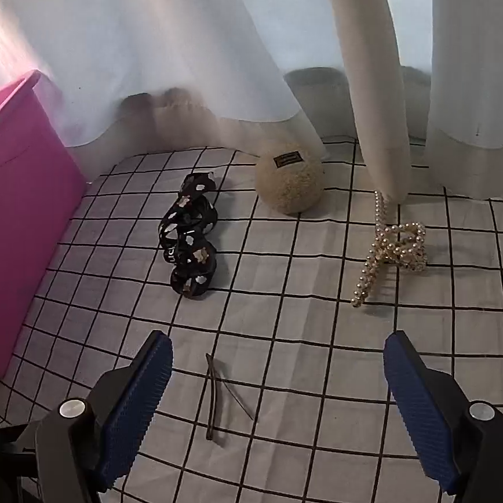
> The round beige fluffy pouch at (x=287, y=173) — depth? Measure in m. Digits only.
0.312
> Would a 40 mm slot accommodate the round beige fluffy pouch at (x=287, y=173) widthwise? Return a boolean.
False
